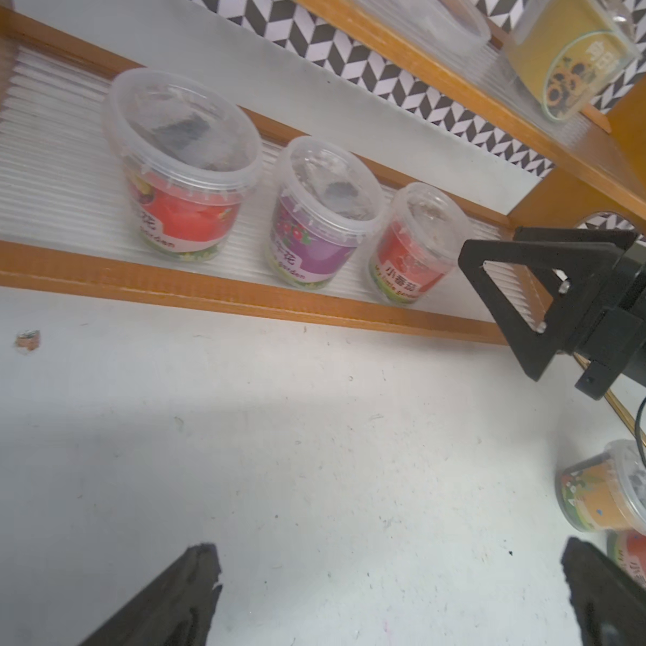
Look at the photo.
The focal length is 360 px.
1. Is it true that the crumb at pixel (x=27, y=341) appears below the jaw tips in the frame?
no
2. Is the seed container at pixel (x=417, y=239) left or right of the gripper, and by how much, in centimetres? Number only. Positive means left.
-3
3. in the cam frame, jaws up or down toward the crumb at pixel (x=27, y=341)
up
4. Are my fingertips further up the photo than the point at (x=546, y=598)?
yes
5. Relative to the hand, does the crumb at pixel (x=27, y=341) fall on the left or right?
left
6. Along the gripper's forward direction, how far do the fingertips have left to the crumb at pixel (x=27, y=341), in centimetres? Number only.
10
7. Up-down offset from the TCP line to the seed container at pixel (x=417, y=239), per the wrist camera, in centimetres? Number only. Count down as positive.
-4
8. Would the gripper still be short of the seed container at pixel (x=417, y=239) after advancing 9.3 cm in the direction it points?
yes
